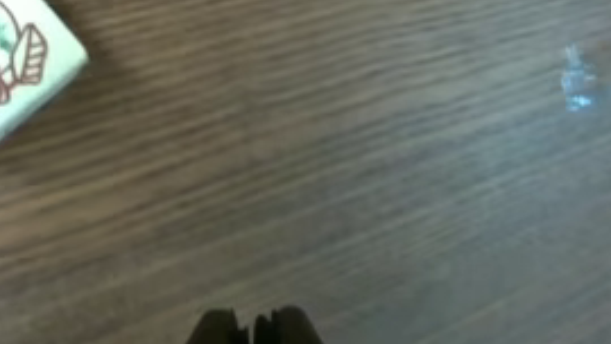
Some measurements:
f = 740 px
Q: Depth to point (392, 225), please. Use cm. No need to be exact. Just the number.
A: 19
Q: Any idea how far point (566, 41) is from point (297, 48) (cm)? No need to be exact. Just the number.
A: 9
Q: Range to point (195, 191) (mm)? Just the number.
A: 167
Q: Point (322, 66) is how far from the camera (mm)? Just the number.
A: 183
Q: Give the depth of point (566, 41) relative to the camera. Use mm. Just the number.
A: 219
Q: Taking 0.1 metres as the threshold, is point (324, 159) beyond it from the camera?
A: Yep
